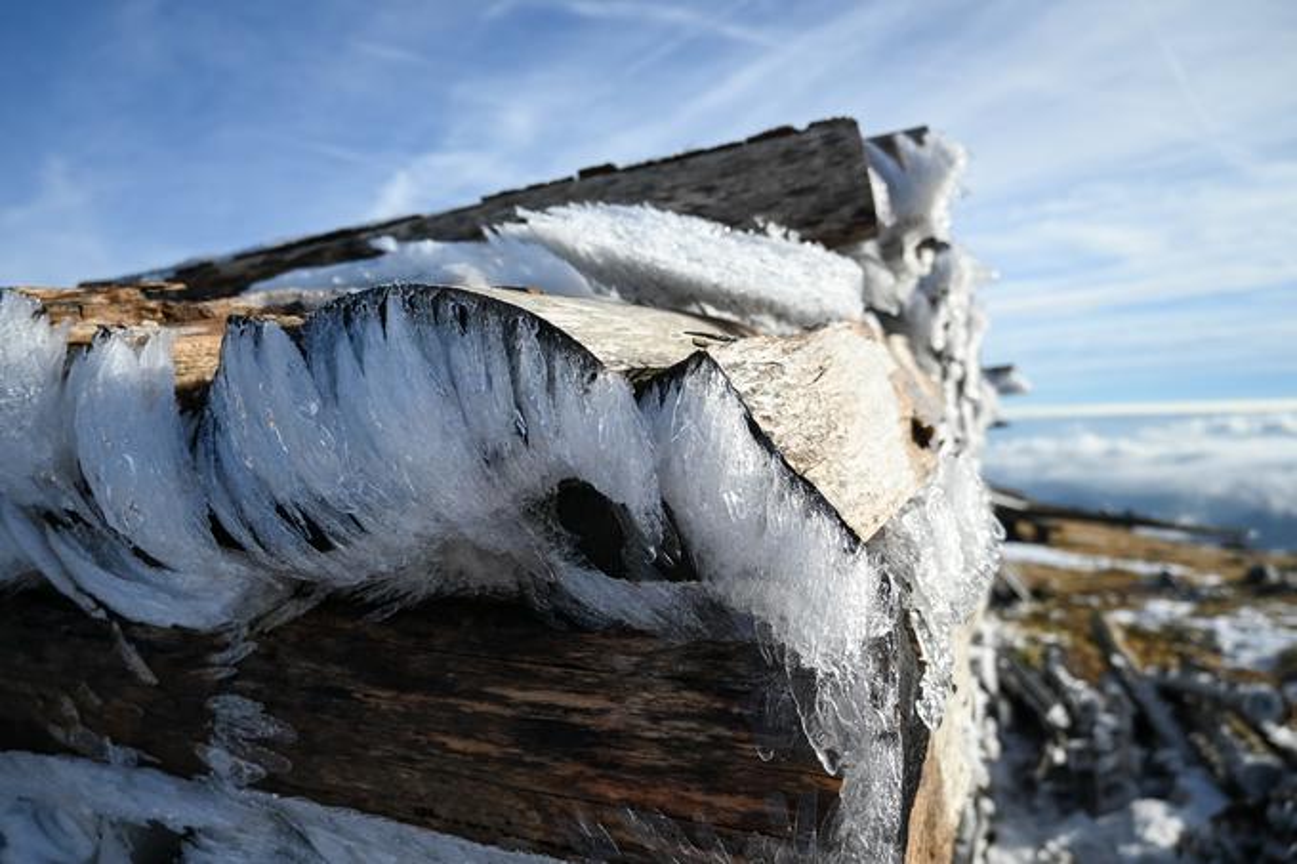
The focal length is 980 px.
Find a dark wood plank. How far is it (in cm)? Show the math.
Position in the image: (683, 182)
Opposite edges: (111, 279), (861, 170)
Size in the image = √((861 - 111)² + (279 - 170)²) = 758 px
Actual size ≈ 68.5 cm
Depth = focal length · actual size / size in the image = 980 · 68.5 / 758 = 88.6 cm
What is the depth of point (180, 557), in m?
0.489
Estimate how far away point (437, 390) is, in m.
0.423
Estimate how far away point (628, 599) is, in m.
0.438
